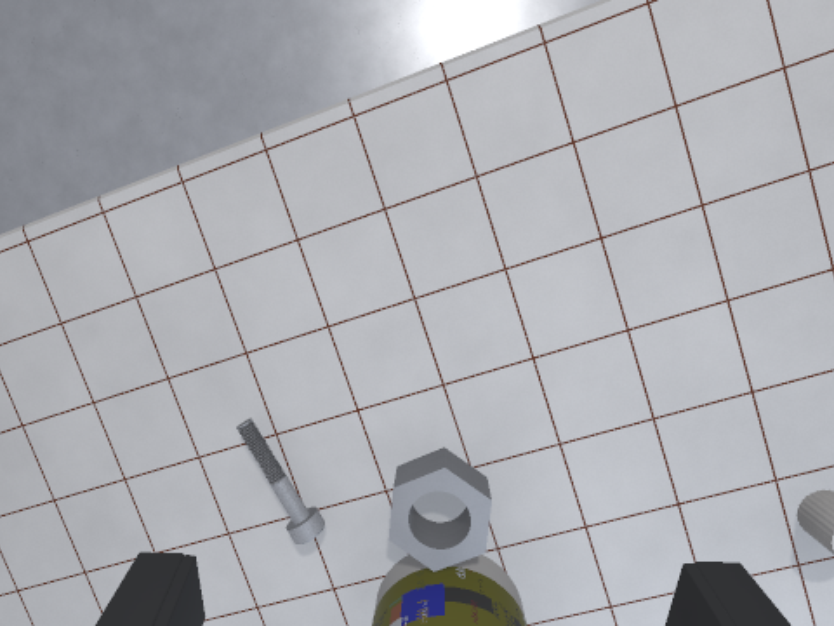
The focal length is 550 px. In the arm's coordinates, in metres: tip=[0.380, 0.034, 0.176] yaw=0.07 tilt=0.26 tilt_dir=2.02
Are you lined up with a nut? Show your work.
Nut: pixel (440, 536)
Where the gripper would land: (436, 382)
Error right in the image ~ 0.004 m
Error up in the image ~ -0.062 m
Image right, in the arm's axes = (cos(yaw), sin(yaw)) = (cos(0.07), sin(0.07)) = (0.998, 0.070)
Image up, in the arm's axes = (-sin(yaw), cos(yaw)) = (-0.070, 0.998)
Move = error right * image right + error up * image up = 0.004 * (0.998, 0.070) + (-0.062) * (-0.070, 0.998) = (0.008, -0.062) m
Goal = tip + move = (0.380, 0.034) + (0.008, -0.062) = (0.388, -0.028) m
Distance to move = sqrt(0.008**2 + (-0.062)**2) = 0.063 m
Lined up (within 0.02 m)? 0.063 >= 0.02, so no
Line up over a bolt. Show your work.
Bolt: pixel (284, 487)
Where the gripper would land: (436, 382)
Error right in the image ~ -0.062 m
Error up in the image ~ -0.045 m
Image right, in the arm's axes = (cos(yaw), sin(yaw)) = (cos(0.07), sin(0.07)) = (0.998, 0.070)
Image up, in the arm's axes = (-sin(yaw), cos(yaw)) = (-0.070, 0.998)
Move = error right * image right + error up * image up = -0.062 * (0.998, 0.070) + (-0.045) * (-0.070, 0.998) = (-0.059, -0.049) m
Goal = tip + move = (0.380, 0.034) + (-0.059, -0.049) = (0.321, -0.015) m
Distance to move = sqrt((-0.059)**2 + (-0.049)**2) = 0.077 m
Lined up before the move (within 0.02 m)? 0.077 >= 0.02, so no
